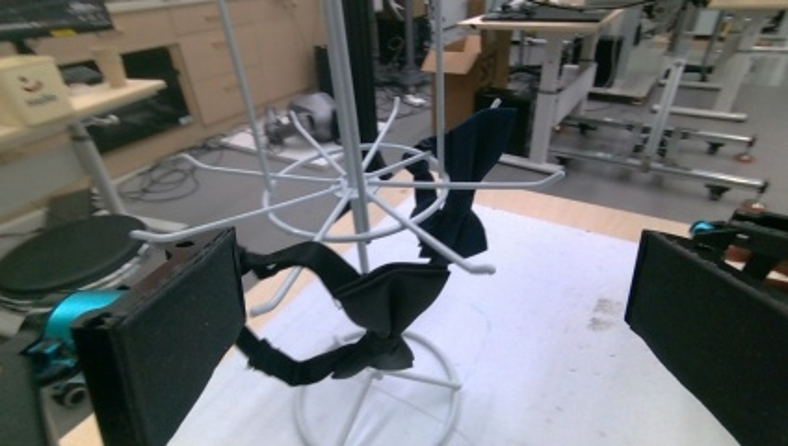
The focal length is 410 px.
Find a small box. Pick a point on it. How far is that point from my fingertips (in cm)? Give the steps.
Where the fingertips would meet: pixel (428, 249), depth ≈ 11.4 cm
Small box: pixel (34, 90), depth ≈ 101.9 cm
Ahead = object depth − fingertip depth = 101.9 − 11.4 = 90.5 cm
Right of the fingertips ≈ -92.5 cm
Down from the fingertips ≈ -34.6 cm
Distance = √(ahead² + right² + down²) = √(90.5² + (-92.5)² + (-34.6)²) = 134.0 cm
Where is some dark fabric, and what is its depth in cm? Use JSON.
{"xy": [476, 142], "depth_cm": 23.1}
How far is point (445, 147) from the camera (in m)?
0.230
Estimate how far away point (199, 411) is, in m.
0.333
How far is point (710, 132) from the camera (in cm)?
218.4
